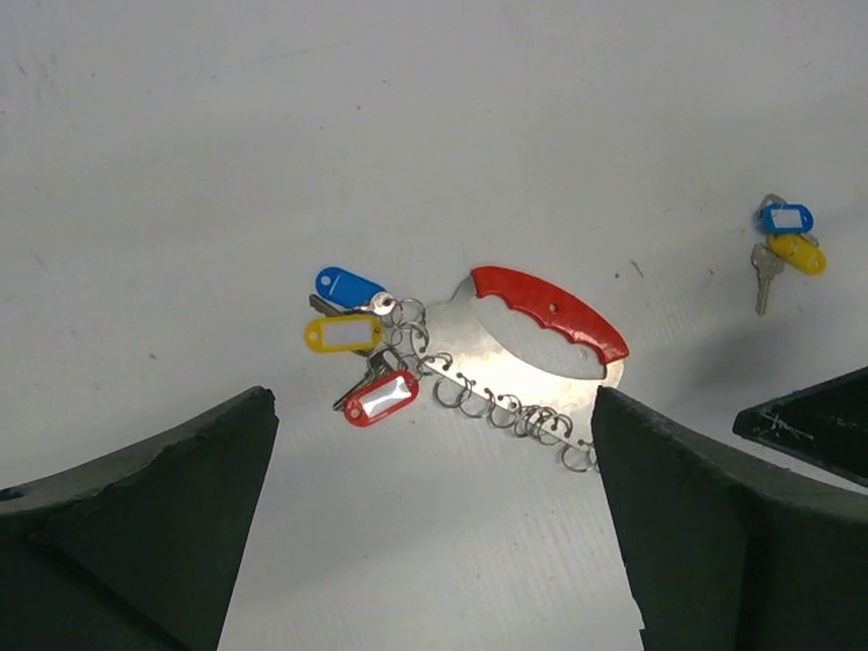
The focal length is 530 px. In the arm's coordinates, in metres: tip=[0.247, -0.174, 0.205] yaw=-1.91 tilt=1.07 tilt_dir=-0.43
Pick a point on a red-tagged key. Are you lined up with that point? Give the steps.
Red-tagged key: at (381, 399)
Where the gripper would land, going straight down: (389, 414)
Error right in the picture ~ -0.005 m
Error up in the picture ~ 0.009 m
Picture right, in the arm's axes = (cos(yaw), sin(yaw)) = (cos(-1.91), sin(-1.91)) = (-0.333, -0.943)
Picture up, in the arm's axes = (-sin(yaw), cos(yaw)) = (0.943, -0.333)
Move = error right * picture right + error up * picture up = -0.005 * (-0.333, -0.943) + 0.009 * (0.943, -0.333) = (0.010, 0.002) m
New position = tip + move = (0.247, -0.174) + (0.010, 0.002) = (0.257, -0.172) m
Length of the move = sqrt(0.010**2 + 0.002**2) = 0.010 m
Lined up (within 0.02 m)? 0.010 < 0.02, so yes
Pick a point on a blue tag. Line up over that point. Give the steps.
Blue tag: at (347, 290)
Where the gripper would land, going straight down: (389, 414)
Error right in the picture ~ -0.028 m
Error up in the picture ~ 0.077 m
Picture right, in the arm's axes = (cos(yaw), sin(yaw)) = (cos(-1.91), sin(-1.91)) = (-0.333, -0.943)
Picture up, in the arm's axes = (-sin(yaw), cos(yaw)) = (0.943, -0.333)
Move = error right * picture right + error up * picture up = -0.028 * (-0.333, -0.943) + 0.077 * (0.943, -0.333) = (0.082, 0.001) m
New position = tip + move = (0.247, -0.174) + (0.082, 0.001) = (0.329, -0.173) m
Length of the move = sqrt(0.082**2 + 0.001**2) = 0.082 m
Lined up already (within 0.02 m)? 0.082 >= 0.02, so no
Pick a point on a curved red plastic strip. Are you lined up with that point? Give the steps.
Curved red plastic strip: at (525, 292)
Where the gripper would land, going straight down: (389, 414)
Error right in the picture ~ 0.087 m
Error up in the picture ~ 0.081 m
Picture right, in the arm's axes = (cos(yaw), sin(yaw)) = (cos(-1.91), sin(-1.91)) = (-0.333, -0.943)
Picture up, in the arm's axes = (-sin(yaw), cos(yaw)) = (0.943, -0.333)
Move = error right * picture right + error up * picture up = 0.087 * (-0.333, -0.943) + 0.081 * (0.943, -0.333) = (0.047, -0.109) m
New position = tip + move = (0.247, -0.174) + (0.047, -0.109) = (0.294, -0.283) m
Length of the move = sqrt(0.047**2 + (-0.109)**2) = 0.119 m
Lined up (within 0.02 m)? 0.119 >= 0.02, so no
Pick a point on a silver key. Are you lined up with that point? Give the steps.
Silver key: at (766, 263)
Where the gripper would land, going straight down: (389, 414)
Error right in the picture ~ 0.271 m
Error up in the picture ~ 0.110 m
Picture right, in the arm's axes = (cos(yaw), sin(yaw)) = (cos(-1.91), sin(-1.91)) = (-0.333, -0.943)
Picture up, in the arm's axes = (-sin(yaw), cos(yaw)) = (0.943, -0.333)
Move = error right * picture right + error up * picture up = 0.271 * (-0.333, -0.943) + 0.110 * (0.943, -0.333) = (0.013, -0.292) m
New position = tip + move = (0.247, -0.174) + (0.013, -0.292) = (0.260, -0.466) m
Length of the move = sqrt(0.013**2 + (-0.292)**2) = 0.292 m
Lined up (within 0.02 m)? 0.292 >= 0.02, so no
